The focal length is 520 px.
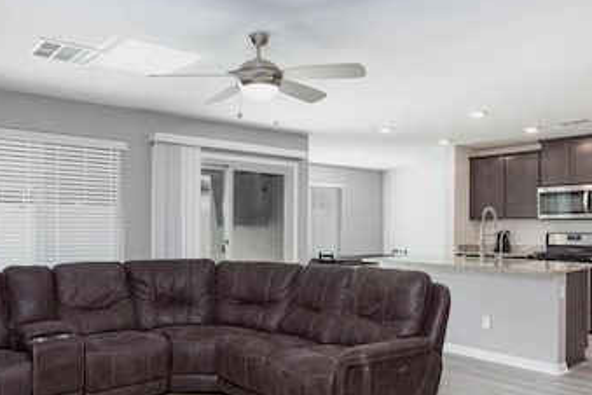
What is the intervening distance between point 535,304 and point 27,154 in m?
4.79

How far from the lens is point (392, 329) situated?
3544 millimetres

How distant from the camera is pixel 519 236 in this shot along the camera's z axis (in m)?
7.62

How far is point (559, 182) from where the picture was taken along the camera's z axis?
22.4 feet

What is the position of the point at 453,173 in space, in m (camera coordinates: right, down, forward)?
(2.34, -0.34, 7.72)

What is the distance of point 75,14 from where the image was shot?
3.04m

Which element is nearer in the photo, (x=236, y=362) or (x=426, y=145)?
(x=236, y=362)

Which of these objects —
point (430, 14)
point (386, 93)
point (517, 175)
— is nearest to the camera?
point (430, 14)

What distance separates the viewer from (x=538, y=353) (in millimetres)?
4646

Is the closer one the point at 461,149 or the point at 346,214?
the point at 461,149

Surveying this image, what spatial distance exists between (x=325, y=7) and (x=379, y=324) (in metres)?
2.12

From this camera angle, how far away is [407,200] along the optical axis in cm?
984

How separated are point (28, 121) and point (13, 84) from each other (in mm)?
386

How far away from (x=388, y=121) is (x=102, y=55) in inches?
126

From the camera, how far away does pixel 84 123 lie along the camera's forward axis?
5.08m

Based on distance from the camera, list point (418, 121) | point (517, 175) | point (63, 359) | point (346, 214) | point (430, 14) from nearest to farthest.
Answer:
1. point (430, 14)
2. point (63, 359)
3. point (418, 121)
4. point (517, 175)
5. point (346, 214)

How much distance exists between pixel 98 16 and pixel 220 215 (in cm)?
330

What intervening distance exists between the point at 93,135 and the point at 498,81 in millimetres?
3710

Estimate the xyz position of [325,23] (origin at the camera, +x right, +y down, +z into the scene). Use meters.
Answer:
(0.18, -1.01, 3.11)

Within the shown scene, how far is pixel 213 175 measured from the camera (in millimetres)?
6131

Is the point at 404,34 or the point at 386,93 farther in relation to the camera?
the point at 386,93

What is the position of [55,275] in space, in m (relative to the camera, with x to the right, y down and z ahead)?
(-1.98, 0.65, 4.34)

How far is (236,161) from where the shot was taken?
622 cm
